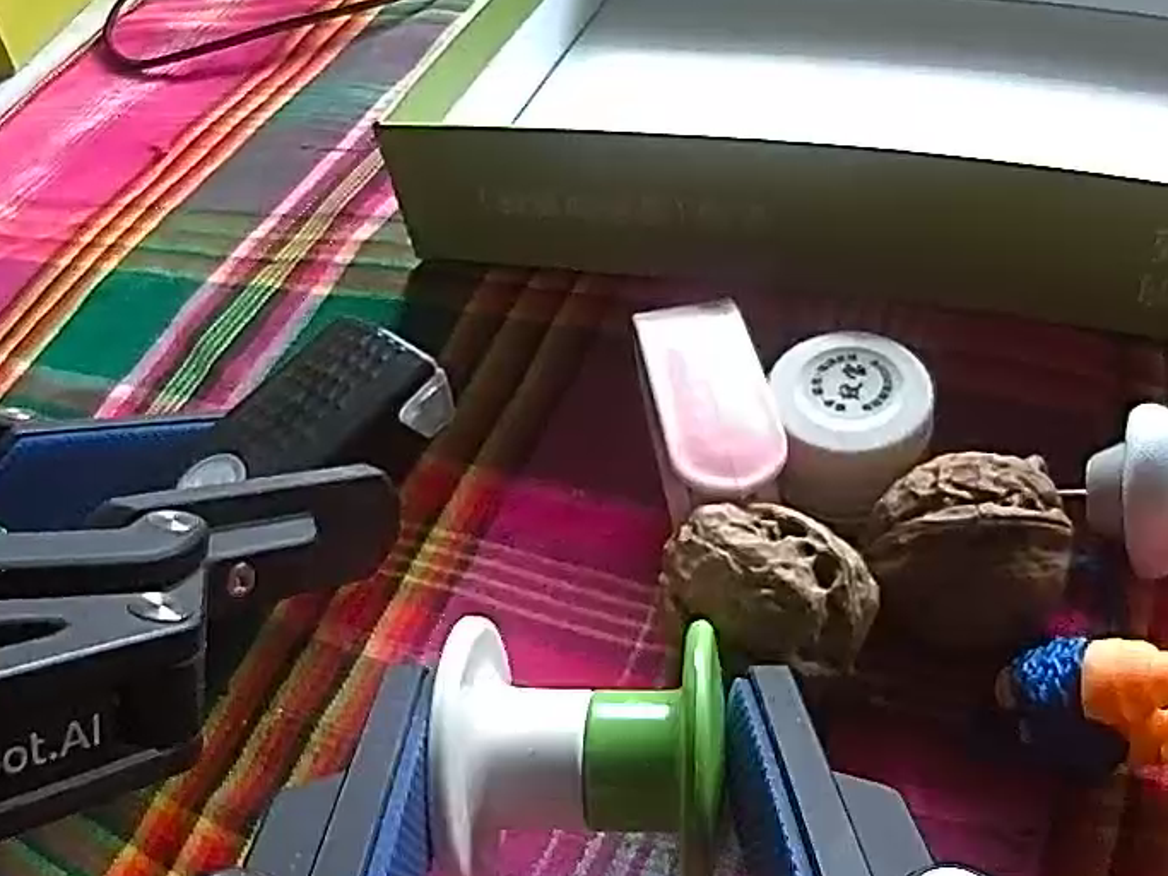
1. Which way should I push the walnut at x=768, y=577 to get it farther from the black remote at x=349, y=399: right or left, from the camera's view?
right
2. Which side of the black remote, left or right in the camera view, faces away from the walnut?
left
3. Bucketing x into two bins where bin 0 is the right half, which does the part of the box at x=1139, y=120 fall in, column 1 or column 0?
column 0
